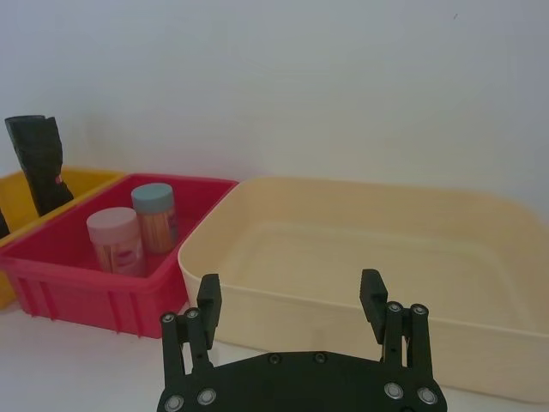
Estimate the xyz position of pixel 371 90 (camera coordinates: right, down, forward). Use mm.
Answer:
(118, -142, 413)

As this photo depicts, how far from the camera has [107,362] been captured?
0.297 metres

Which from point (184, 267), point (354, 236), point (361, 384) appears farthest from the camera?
point (354, 236)

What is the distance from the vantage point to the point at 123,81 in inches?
19.50

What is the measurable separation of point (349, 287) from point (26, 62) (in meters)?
0.577

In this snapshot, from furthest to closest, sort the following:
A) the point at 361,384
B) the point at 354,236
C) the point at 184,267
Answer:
the point at 354,236
the point at 184,267
the point at 361,384

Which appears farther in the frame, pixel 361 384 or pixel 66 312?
pixel 66 312

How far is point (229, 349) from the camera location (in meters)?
0.305

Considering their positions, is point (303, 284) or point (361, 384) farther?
point (303, 284)

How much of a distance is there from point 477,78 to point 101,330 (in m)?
0.480

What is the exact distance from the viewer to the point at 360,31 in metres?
0.387

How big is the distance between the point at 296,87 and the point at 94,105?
1.050 ft

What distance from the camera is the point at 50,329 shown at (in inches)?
12.91

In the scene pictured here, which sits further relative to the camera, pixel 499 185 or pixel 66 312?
pixel 499 185

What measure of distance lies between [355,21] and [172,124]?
29.2cm

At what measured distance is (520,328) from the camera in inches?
12.34

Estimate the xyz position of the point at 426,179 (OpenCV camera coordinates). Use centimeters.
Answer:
(19.8, -3.4, 44.1)

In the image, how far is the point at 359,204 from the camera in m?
0.468

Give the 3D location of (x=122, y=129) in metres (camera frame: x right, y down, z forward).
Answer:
(-0.244, -0.122, 0.531)

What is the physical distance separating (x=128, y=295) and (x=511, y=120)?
446 mm

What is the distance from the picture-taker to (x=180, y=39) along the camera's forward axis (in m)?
0.444

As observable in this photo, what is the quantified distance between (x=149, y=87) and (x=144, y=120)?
0.053 metres

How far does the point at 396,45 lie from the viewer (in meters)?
0.383
